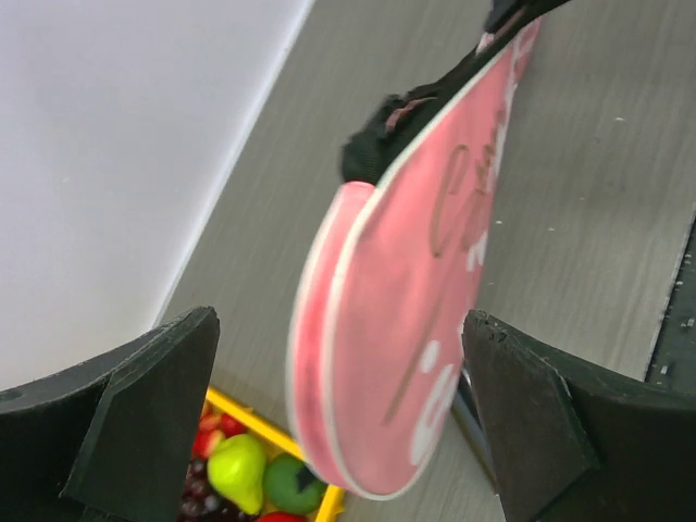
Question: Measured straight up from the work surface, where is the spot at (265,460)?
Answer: 5 centimetres

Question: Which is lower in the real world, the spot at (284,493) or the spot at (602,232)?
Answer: The spot at (602,232)

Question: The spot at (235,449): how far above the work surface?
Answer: 8 centimetres

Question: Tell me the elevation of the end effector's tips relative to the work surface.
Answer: 39 centimetres

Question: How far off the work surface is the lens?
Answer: 52 centimetres

